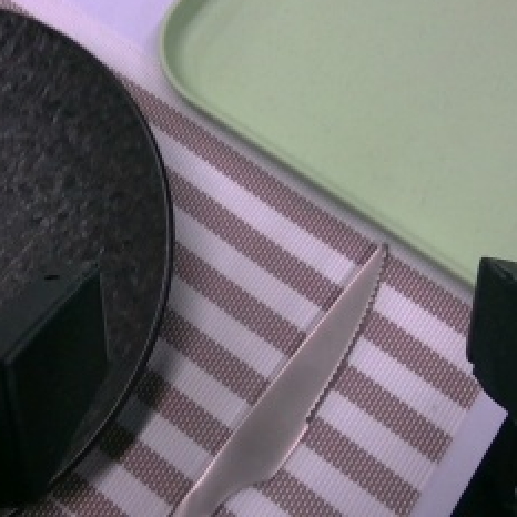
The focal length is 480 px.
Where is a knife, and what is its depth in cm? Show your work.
Location: (291, 396)
Edges: (276, 378), (317, 409)
Apparent span = √((317 − 276)² + (409 − 378)²) = 51 px
Real span ≈ 1.9 cm
Distance from the camera = focal length × real span ÷ apparent span = 480 × 1.9 ÷ 51 = 17.9 cm
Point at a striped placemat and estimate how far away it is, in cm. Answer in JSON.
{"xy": [245, 260], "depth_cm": 19.8}
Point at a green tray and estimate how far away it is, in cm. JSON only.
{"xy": [491, 107], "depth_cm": 20.9}
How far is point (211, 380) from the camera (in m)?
0.188
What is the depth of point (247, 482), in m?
0.178
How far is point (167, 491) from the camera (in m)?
0.179
